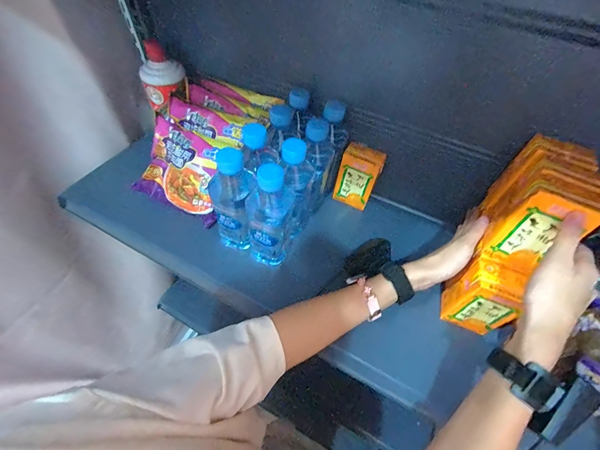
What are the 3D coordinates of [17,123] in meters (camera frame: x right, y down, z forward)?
(-0.434, -0.156, 0.433)

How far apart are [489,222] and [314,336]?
27.4 centimetres

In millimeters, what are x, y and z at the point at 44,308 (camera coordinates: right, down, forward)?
(-521, 170, 575)

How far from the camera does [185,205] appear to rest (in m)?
0.470

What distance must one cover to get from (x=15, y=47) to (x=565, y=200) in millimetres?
623

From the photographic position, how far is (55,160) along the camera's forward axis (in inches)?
21.39

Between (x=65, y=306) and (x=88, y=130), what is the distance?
0.375 m

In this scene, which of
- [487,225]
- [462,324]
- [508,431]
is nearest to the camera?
[508,431]

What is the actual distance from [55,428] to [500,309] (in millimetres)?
454

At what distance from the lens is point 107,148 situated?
23.99 inches

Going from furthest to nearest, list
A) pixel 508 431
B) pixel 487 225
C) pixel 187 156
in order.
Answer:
pixel 187 156, pixel 487 225, pixel 508 431

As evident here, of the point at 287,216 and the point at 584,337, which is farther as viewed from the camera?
the point at 287,216

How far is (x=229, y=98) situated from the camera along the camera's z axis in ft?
1.697

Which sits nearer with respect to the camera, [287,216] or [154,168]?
[287,216]

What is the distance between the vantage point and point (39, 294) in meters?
0.560

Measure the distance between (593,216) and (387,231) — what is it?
30.4 cm

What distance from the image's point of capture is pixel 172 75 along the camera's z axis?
496mm

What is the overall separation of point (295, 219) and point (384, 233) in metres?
0.203

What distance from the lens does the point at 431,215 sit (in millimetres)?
532

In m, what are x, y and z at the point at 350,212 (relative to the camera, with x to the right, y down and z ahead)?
(0.099, -0.024, 0.558)

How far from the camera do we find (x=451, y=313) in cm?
40.2

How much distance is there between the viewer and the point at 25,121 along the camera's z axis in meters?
0.439

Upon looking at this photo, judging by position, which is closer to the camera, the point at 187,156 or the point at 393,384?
the point at 393,384
